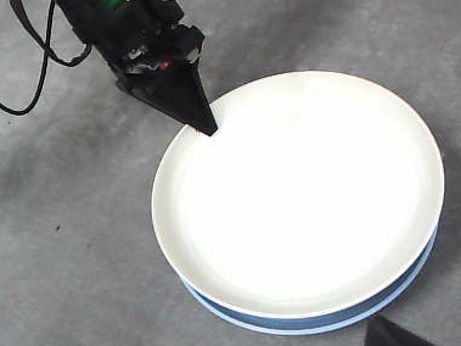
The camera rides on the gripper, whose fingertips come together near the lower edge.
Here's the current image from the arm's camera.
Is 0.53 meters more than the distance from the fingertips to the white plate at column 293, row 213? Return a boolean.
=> true
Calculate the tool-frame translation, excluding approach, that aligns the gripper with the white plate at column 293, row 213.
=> right 0.098 meters / down 0.087 meters
